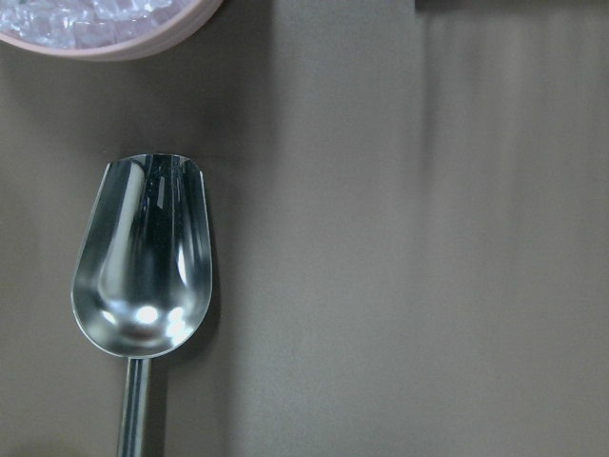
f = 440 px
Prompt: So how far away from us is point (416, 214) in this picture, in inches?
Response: approximately 13.4 inches

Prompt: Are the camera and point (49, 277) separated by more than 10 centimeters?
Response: yes

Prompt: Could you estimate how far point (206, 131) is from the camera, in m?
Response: approximately 0.336 meters

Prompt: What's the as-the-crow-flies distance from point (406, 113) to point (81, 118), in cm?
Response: approximately 24.8 centimeters

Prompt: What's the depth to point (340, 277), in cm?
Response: approximately 34.5 centimeters

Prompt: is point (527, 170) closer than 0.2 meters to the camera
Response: no

